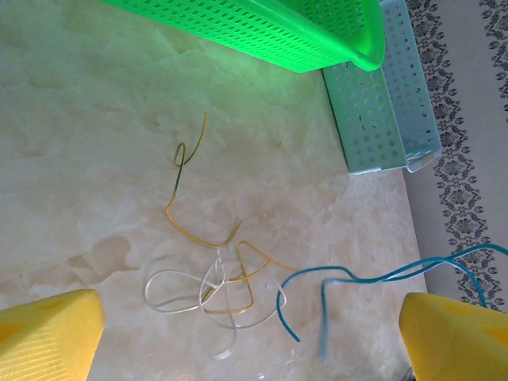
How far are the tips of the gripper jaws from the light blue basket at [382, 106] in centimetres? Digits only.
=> 38
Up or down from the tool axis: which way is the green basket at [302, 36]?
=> up
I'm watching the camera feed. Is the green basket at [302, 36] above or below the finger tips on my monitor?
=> above
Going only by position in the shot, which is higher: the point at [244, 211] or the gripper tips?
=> the point at [244, 211]
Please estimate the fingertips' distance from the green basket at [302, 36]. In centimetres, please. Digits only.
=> 23
